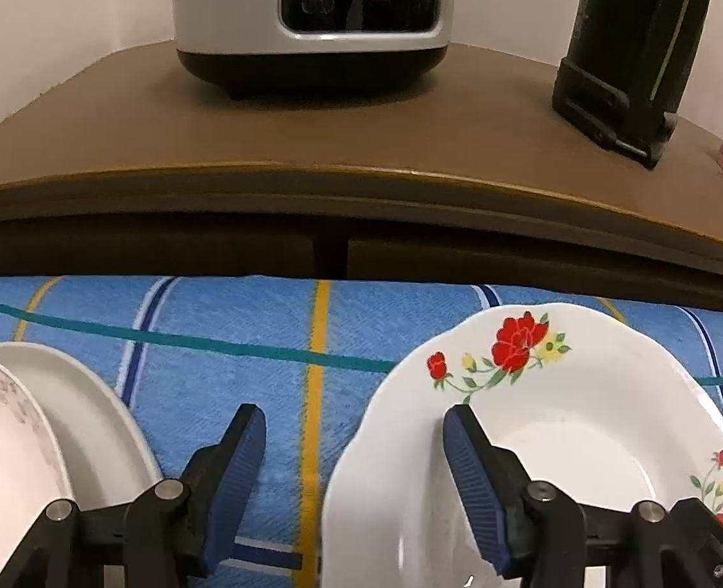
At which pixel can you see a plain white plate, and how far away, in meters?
(92,422), 0.122 meters

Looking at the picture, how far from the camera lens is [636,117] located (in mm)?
214

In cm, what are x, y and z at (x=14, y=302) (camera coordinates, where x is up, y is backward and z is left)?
(-0.2, -16.0, 19.6)

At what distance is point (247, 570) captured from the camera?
0.326 ft

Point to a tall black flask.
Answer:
(641, 10)

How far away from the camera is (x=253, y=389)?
14.3cm

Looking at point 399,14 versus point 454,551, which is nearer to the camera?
point 454,551

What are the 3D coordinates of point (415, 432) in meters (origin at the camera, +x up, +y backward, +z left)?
(-0.043, -0.117, -0.017)

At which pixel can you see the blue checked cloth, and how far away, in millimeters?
[233,330], 160 millimeters

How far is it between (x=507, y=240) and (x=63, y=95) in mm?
433

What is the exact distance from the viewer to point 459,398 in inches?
5.11

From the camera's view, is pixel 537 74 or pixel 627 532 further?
pixel 537 74

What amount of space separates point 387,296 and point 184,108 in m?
0.188

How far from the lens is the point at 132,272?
21.9cm

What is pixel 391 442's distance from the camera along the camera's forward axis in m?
0.111

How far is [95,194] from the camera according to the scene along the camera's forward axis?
0.586 feet

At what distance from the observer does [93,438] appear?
0.119 m

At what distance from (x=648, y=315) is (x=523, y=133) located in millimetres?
140

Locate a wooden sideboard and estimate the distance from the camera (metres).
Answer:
[348, 137], 0.198 metres

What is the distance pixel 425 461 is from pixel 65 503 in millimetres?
102

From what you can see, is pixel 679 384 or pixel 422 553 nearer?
pixel 422 553
